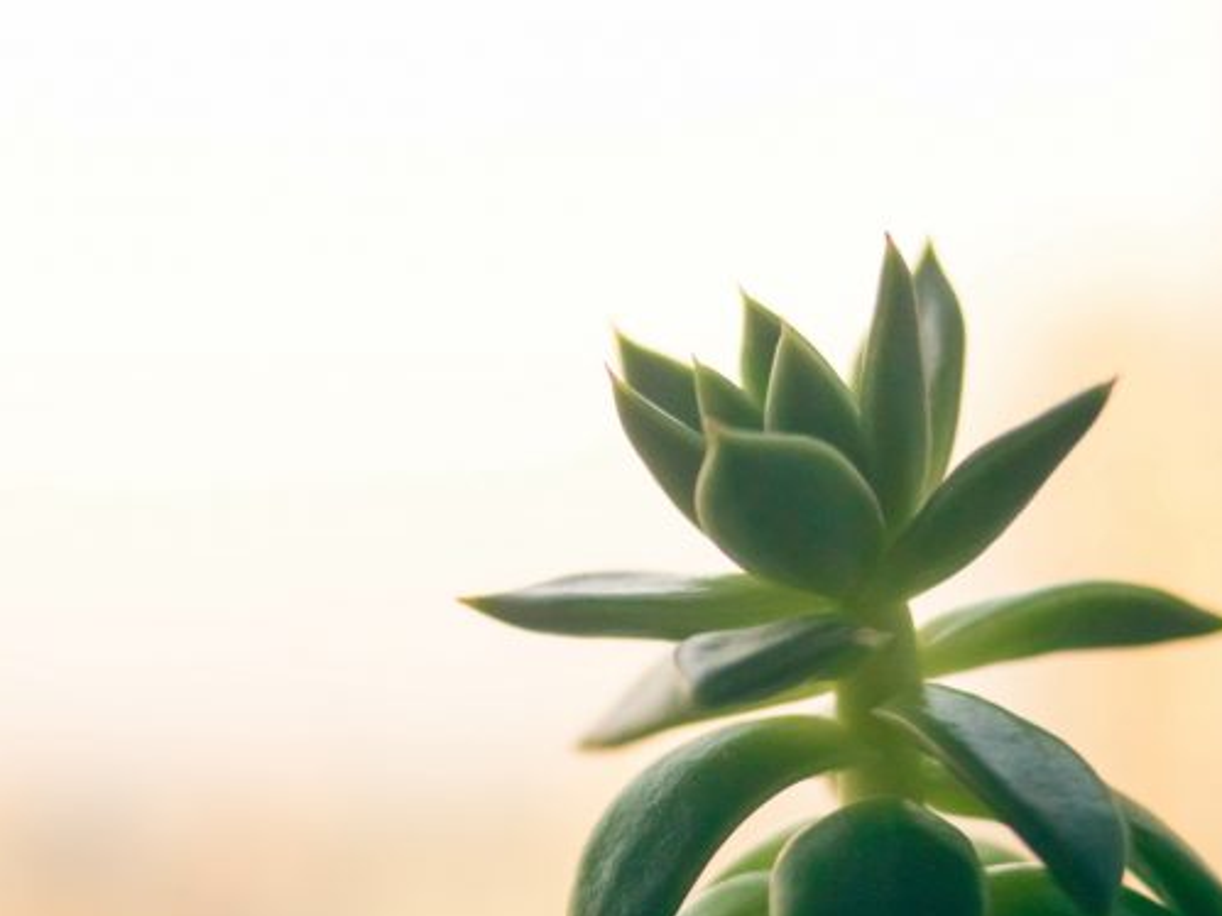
Operator: the plant stem, width
Answer in a sentence.
Robot: My estimate is 7 millimeters.
Operator: From the camera, how far is the plant stem? Tell me briefly.
Robot: Around 243 millimeters.
